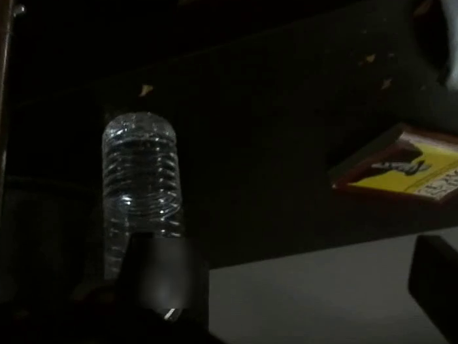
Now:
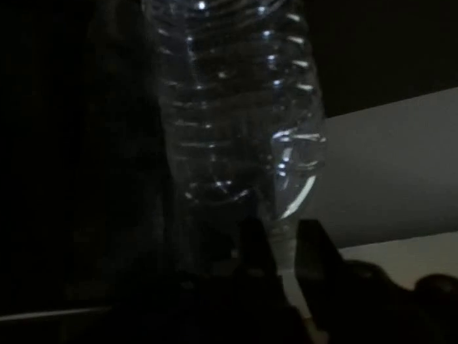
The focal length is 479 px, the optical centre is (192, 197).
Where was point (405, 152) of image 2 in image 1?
[331, 291]
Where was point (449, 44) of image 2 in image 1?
[330, 220]
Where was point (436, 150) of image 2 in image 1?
[355, 290]
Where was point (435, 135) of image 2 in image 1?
[354, 278]
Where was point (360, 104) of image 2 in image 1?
[284, 254]
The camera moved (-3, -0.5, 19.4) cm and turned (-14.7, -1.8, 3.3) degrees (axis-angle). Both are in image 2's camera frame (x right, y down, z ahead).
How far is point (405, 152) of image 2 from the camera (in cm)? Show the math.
Same point in image 1: (331, 291)
Lens distortion: small
With the camera's turn undone = (331, 291) rotated by (14.7, 1.8, -3.3) degrees = (347, 159)
Disparity in x = 347 − 405 = -58 px
Pixels from centre = 347 − 192 = 155 px
Depth = (focal length × move right − pixels from centre × move ahead) / disparity = (479 × (-3) − 155 × 19.4) / (-58) = (-1437 − 3007) / (-58) = -4444 / (-58) = 76.6 cm
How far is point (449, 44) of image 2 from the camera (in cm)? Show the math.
Same point in image 1: (330, 220)
Lens distortion: small
With the camera's turn undone = (330, 220) rotated by (14.7, 1.8, -3.3) degrees = (347, 86)
Disparity in x = 347 − 449 = -102 px
Pixels from centre = 347 − 192 = 155 px
Depth = (focal length × move right − pixels from centre × move ahead) / disparity = (479 × (-3) − 155 × 19.4) / (-102) = (-1437 − 3007) / (-102) = -4444 / (-102) = 43.6 cm
